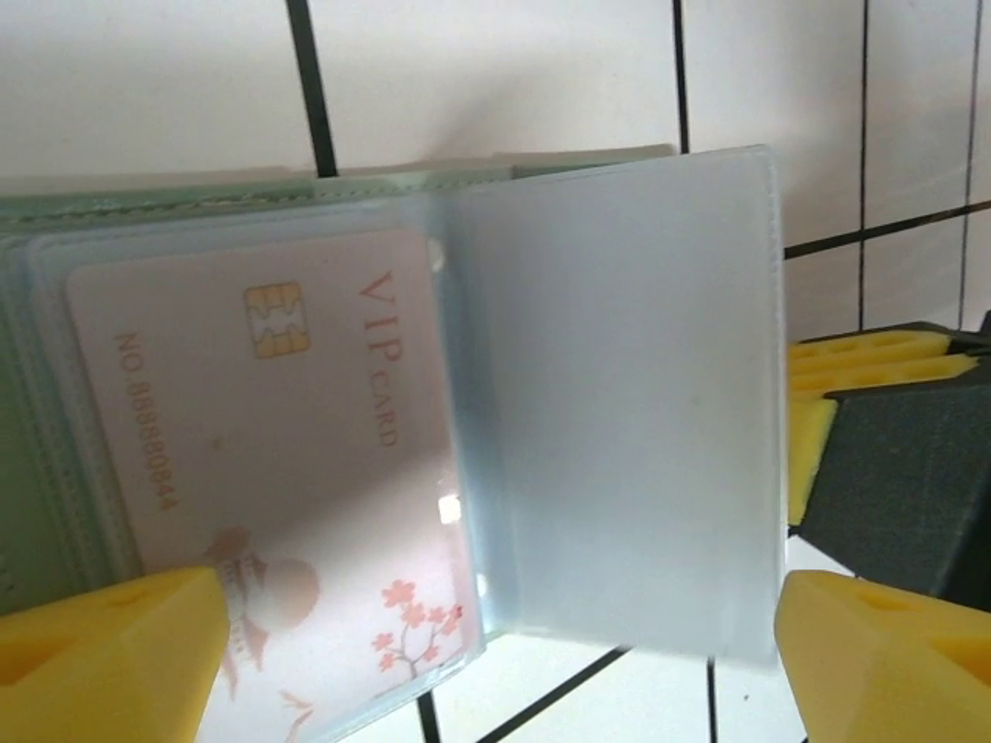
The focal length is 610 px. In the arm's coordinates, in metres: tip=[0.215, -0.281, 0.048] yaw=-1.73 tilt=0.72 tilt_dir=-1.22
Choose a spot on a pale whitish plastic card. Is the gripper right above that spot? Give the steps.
Pale whitish plastic card: pixel (264, 448)
Where the gripper would land: (401, 533)
Gap right in the picture ≈ -0.025 m
Gap up in the picture ≈ 0.021 m
Picture right, in the arm's axes = (cos(yaw), sin(yaw)) = (cos(-1.73), sin(-1.73)) = (-0.159, -0.987)
Picture up, in the arm's axes = (-sin(yaw), cos(yaw)) = (0.987, -0.159)
Move = gap right * picture right + gap up * picture up = -0.025 * (-0.159, -0.987) + 0.021 * (0.987, -0.159) = (0.025, 0.021) m
Target = tip + move = (0.215, -0.281) + (0.025, 0.021) = (0.240, -0.260) m
Distance to move = sqrt(0.025^2 + 0.021^2) = 0.033 m
Lined up (within 0.02 m)? 0.033 >= 0.02, so no
